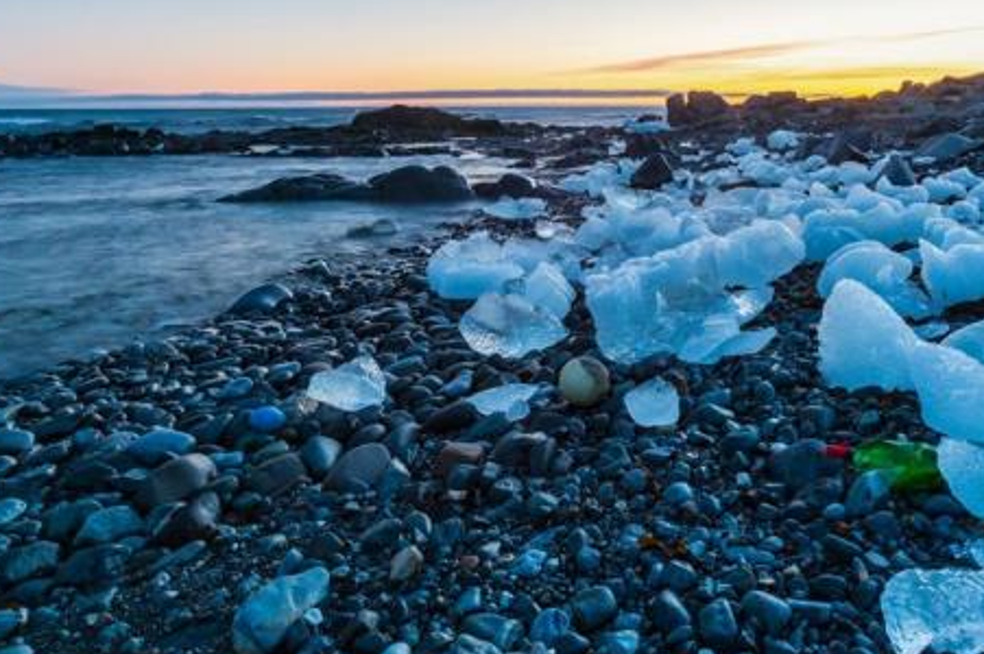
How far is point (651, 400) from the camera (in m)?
2.186
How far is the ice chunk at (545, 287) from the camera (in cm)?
322.5
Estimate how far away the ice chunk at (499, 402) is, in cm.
236.7
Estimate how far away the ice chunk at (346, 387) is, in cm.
248.1
